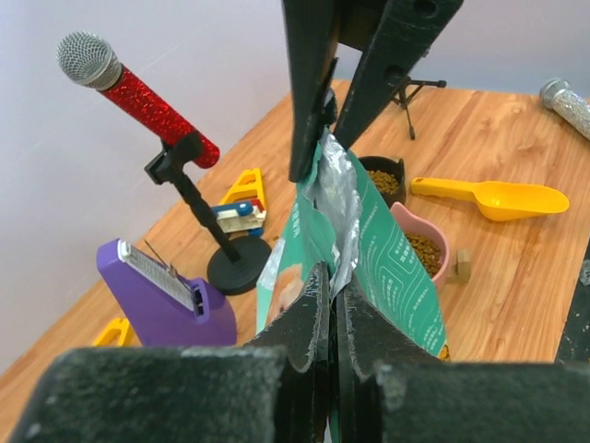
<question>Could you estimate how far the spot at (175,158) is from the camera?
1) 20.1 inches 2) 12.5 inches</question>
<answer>1)</answer>
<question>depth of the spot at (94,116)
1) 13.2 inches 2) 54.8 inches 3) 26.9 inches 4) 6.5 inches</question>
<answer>3)</answer>
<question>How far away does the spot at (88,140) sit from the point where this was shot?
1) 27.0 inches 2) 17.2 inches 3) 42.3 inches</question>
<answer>1)</answer>
